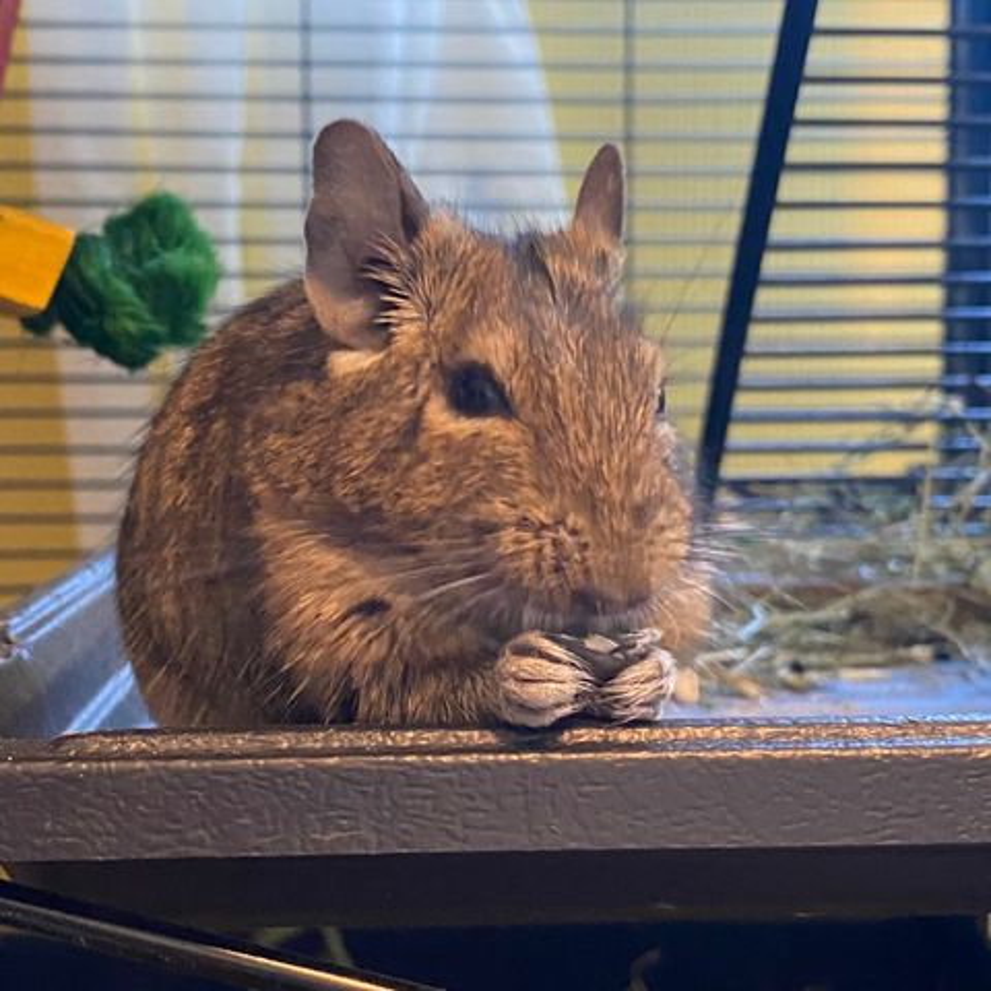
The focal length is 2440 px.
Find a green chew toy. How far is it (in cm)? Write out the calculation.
Position in the image: (137, 283)
Endpoints: (34, 333), (203, 232)
Size in pixels = √((203 − 34)² + (333 − 232)²) = 197 px
Real size ≈ 4.1 cm
Distance = focal length × real size / size in pixels = 2440 × 4.1 / 197 = 50.8 cm
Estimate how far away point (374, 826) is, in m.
0.38
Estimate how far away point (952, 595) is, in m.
0.68
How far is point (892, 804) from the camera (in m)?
0.38
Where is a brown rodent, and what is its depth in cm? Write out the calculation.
Position in the image: (416, 480)
Endpoints: (155, 715), (622, 224)
Size in pixels = √((622 − 155)² + (715 − 224)²) = 678 px
Real size ≈ 11.8 cm
Distance = focal length × real size / size in pixels = 2440 × 11.8 / 678 = 42.5 cm
